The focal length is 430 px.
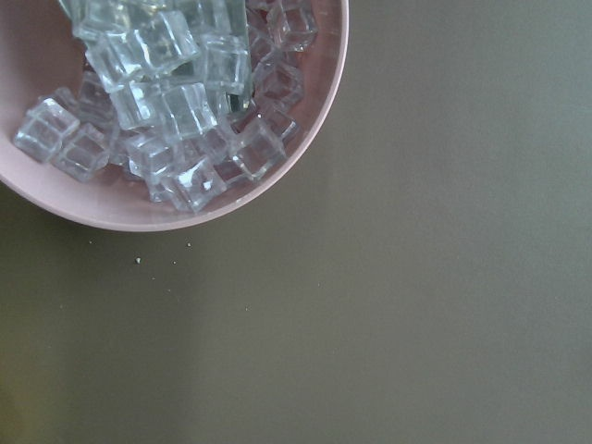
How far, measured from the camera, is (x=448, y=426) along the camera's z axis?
12.62 inches

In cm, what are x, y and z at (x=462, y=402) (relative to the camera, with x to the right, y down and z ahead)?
(12.3, 13.6, 32.0)

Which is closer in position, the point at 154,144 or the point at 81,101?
the point at 154,144

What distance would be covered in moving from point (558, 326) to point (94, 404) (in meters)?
0.346

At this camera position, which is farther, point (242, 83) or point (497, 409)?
point (497, 409)

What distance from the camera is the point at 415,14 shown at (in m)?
0.298

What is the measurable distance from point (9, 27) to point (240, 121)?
14.0cm

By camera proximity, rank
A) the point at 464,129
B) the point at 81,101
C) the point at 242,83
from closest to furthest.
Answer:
the point at 242,83
the point at 81,101
the point at 464,129

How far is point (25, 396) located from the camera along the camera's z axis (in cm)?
30.9

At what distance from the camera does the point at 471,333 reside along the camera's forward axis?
31.6 centimetres

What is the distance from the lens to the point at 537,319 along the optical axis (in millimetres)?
316

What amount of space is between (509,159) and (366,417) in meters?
0.216

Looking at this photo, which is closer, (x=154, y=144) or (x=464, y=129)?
(x=154, y=144)

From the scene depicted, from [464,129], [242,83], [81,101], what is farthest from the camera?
[464,129]

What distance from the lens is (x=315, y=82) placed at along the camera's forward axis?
0.240 meters

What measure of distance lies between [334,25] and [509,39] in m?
0.159

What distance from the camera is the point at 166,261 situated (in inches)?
12.03

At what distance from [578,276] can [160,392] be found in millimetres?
319

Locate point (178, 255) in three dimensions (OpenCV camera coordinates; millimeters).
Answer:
(-85, 25, 306)

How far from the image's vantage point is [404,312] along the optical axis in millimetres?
313

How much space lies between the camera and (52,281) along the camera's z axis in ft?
0.997

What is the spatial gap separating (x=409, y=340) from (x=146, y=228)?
0.678 ft

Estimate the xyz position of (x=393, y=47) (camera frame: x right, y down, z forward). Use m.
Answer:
(0.067, -0.121, 0.299)
